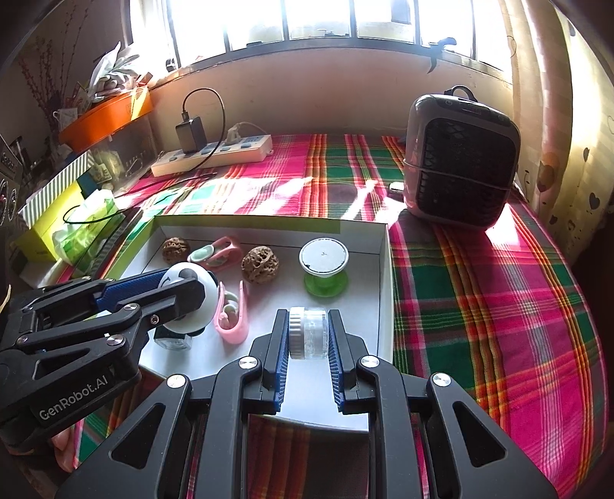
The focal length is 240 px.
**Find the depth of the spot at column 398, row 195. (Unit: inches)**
~10 in

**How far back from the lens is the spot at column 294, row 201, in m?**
~0.27 m

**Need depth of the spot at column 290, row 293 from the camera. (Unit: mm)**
~181 mm

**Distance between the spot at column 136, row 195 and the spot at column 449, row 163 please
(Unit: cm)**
~49 cm

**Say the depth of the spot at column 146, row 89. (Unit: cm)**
~36 cm

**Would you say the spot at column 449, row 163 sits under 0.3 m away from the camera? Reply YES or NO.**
YES

